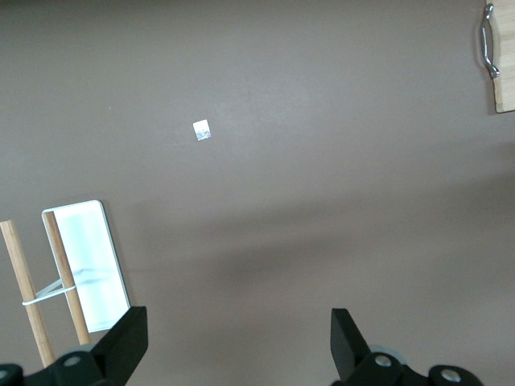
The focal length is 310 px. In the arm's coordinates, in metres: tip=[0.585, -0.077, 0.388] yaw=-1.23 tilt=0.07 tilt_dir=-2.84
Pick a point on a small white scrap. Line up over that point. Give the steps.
Small white scrap: pixel (202, 129)
Going straight down, the gripper lands at: (254, 196)
Gap right in the picture ≈ -0.089 m
Gap up in the picture ≈ 0.118 m
Picture right, in the arm's axes = (cos(yaw), sin(yaw)) = (cos(-1.23), sin(-1.23)) = (0.334, -0.942)
Picture up, in the arm's axes = (-sin(yaw), cos(yaw)) = (0.942, 0.334)
Move = gap right × picture right + gap up × picture up = -0.089 × (0.334, -0.942) + 0.118 × (0.942, 0.334) = (0.081, 0.123) m
Goal = tip + move = (0.585, -0.077) + (0.081, 0.123) = (0.666, 0.046) m
Length of the move = √(0.081² + 0.123²) = 0.147 m
Already lined up (within 0.02 m)? 0.147 ≥ 0.02, so no
